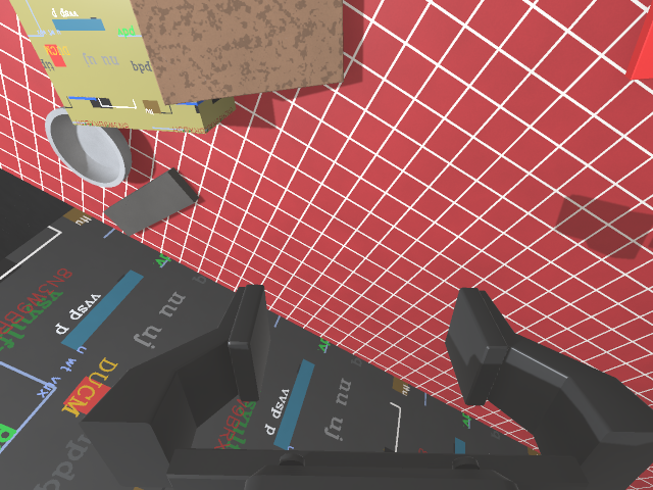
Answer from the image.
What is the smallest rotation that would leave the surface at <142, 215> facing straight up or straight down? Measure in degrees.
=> 0 deg.
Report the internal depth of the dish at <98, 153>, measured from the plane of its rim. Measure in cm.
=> 1.7 cm.
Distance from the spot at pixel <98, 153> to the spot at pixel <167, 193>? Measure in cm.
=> 7.0 cm.
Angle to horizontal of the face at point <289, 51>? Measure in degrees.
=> 30 deg.
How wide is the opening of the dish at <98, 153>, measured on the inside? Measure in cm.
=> 6.1 cm.
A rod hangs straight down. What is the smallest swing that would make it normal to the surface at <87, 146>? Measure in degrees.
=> 2 deg.
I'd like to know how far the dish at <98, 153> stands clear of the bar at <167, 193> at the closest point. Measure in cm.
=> 1.5 cm.
